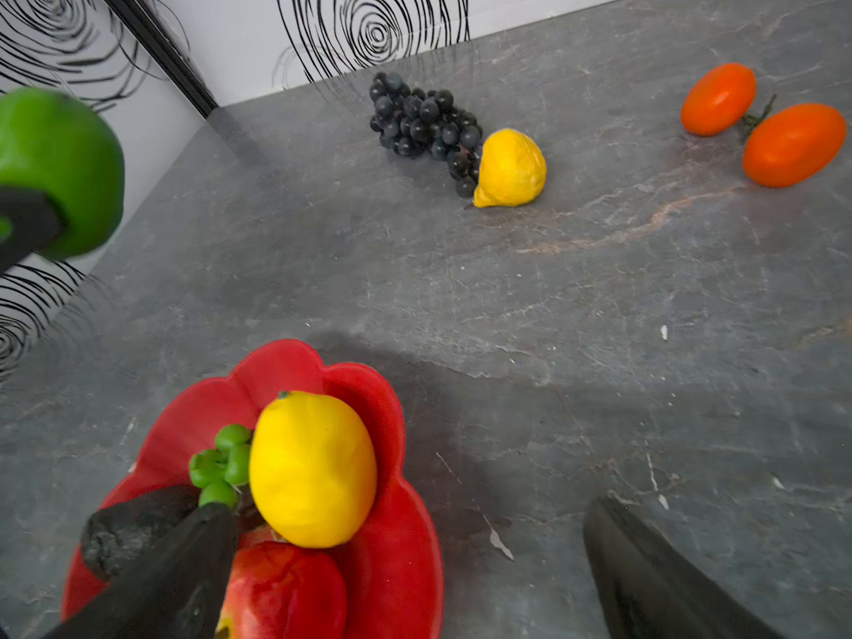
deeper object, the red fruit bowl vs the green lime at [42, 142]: The red fruit bowl
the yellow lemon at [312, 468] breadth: 7 centimetres
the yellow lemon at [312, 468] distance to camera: 19 centimetres
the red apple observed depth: 17 centimetres
